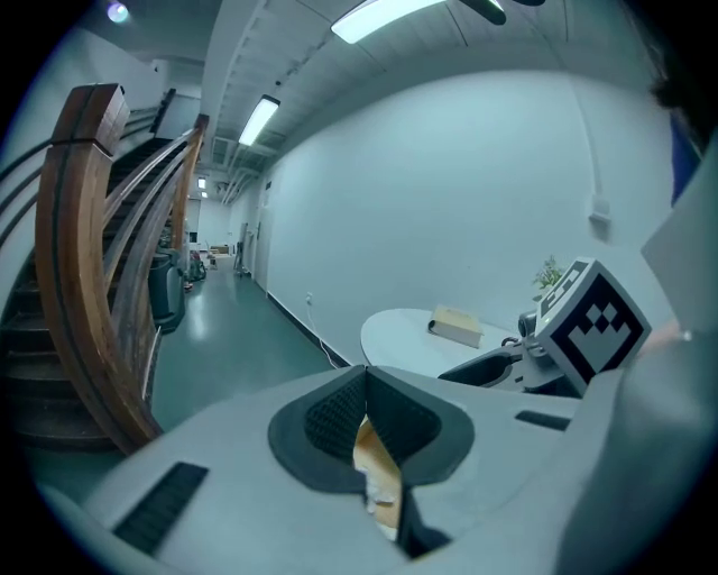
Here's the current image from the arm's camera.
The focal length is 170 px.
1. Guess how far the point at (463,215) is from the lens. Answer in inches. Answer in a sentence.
The point at (463,215) appears at a camera distance of 26.8in.
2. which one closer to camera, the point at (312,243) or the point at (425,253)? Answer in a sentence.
Measured from the camera, the closer of the point at (312,243) and the point at (425,253) is the point at (425,253).
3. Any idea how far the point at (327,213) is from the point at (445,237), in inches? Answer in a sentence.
The distance from the point at (327,213) to the point at (445,237) is 38.9in.
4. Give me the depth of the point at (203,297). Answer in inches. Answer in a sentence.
The camera's distance to the point at (203,297) comes out to 72.9in.
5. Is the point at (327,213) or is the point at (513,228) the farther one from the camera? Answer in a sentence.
Comparing the point at (513,228) and the point at (327,213), the more distant object is the point at (327,213).
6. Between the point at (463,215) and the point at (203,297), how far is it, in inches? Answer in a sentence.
The estimated distance from the point at (463,215) to the point at (203,297) is 116.6in.
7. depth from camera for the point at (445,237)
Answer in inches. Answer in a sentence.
The distance between the lens and the point at (445,237) is 29.3in.
